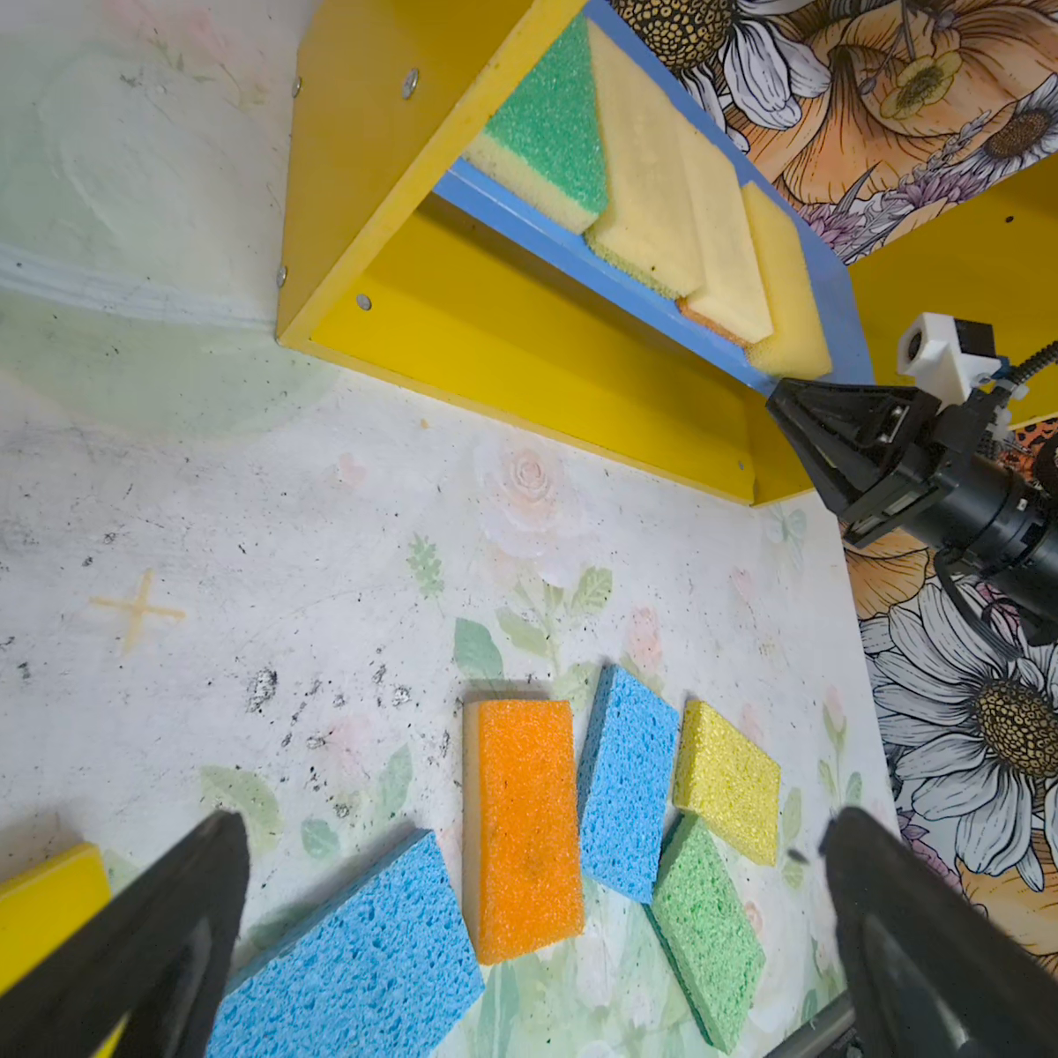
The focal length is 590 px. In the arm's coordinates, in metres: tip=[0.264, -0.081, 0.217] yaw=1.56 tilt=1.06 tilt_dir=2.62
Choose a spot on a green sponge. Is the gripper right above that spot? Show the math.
Green sponge: at (716, 957)
Where the gripper would land: (190, 809)
Gap right in the picture: about 0.334 m
Gap up in the picture: about -0.093 m
Picture right, in the arm's axes = (cos(yaw), sin(yaw)) = (cos(1.56), sin(1.56)) = (0.011, 1.000)
Picture up, in the arm's axes = (-sin(yaw), cos(yaw)) = (-1.000, 0.011)
Move = gap right * picture right + gap up * picture up = 0.334 * (0.011, 1.000) + (-0.093) * (-1.000, 0.011) = (0.097, 0.333) m
New position = tip + move = (0.264, -0.081) + (0.097, 0.333) = (0.361, 0.252) m
Distance to move = sqrt(0.097^2 + 0.333^2) = 0.347 m
Lined up (within 0.02 m)? 0.347 >= 0.02, so no
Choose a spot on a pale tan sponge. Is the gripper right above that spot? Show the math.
Pale tan sponge: at (793, 354)
Where the gripper would land: (190, 809)
Gap right in the picture: about 0.249 m
Gap up in the picture: about 0.236 m
Picture right, in the arm's axes = (cos(yaw), sin(yaw)) = (cos(1.56), sin(1.56)) = (0.011, 1.000)
Picture up, in the arm's axes = (-sin(yaw), cos(yaw)) = (-1.000, 0.011)
Move = gap right * picture right + gap up * picture up = 0.249 * (0.011, 1.000) + 0.236 * (-1.000, 0.011) = (-0.233, 0.252) m
New position = tip + move = (0.264, -0.081) + (-0.233, 0.252) = (0.031, 0.171) m
Distance to move = sqrt((-0.233)^2 + 0.252^2) = 0.343 m
Lined up (within 0.02 m)? 0.343 >= 0.02, so no
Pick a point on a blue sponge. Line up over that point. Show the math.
Blue sponge: at (628, 755)
Where the gripper would land: (190, 809)
Gap right in the picture: about 0.256 m
Gap up in the picture: about 0.024 m
Picture right, in the arm's axes = (cos(yaw), sin(yaw)) = (cos(1.56), sin(1.56)) = (0.011, 1.000)
Picture up, in the arm's axes = (-sin(yaw), cos(yaw)) = (-1.000, 0.011)
Move = gap right * picture right + gap up * picture up = 0.256 * (0.011, 1.000) + 0.024 * (-1.000, 0.011) = (-0.021, 0.256) m
New position = tip + move = (0.264, -0.081) + (-0.021, 0.256) = (0.243, 0.175) m
Distance to move = sqrt((-0.021)^2 + 0.256^2) = 0.257 m
Lined up before the move (within 0.02 m)? 0.257 >= 0.02, so no
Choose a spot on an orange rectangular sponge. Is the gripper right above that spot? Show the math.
Orange rectangular sponge: at (522, 879)
Where the gripper would land: (190, 809)
Gap right in the picture: about 0.160 m
Gap up in the picture: about -0.035 m
Picture right, in the arm's axes = (cos(yaw), sin(yaw)) = (cos(1.56), sin(1.56)) = (0.011, 1.000)
Picture up, in the arm's axes = (-sin(yaw), cos(yaw)) = (-1.000, 0.011)
Move = gap right * picture right + gap up * picture up = 0.160 * (0.011, 1.000) + (-0.035) * (-1.000, 0.011) = (0.037, 0.160) m
New position = tip + move = (0.264, -0.081) + (0.037, 0.160) = (0.301, 0.079) m
Distance to move = sqrt(0.037^2 + 0.160^2) = 0.164 m
Lined up (within 0.02 m)? 0.164 >= 0.02, so no
